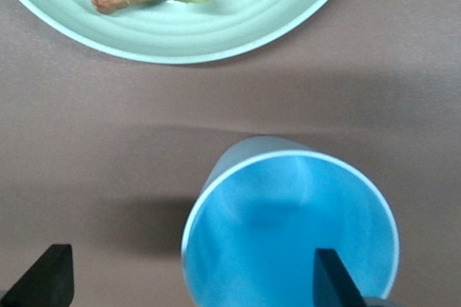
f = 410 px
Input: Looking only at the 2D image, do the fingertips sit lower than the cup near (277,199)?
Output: Yes.
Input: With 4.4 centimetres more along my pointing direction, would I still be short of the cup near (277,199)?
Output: Yes.
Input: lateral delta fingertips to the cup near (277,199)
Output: 1.7 inches to the right.
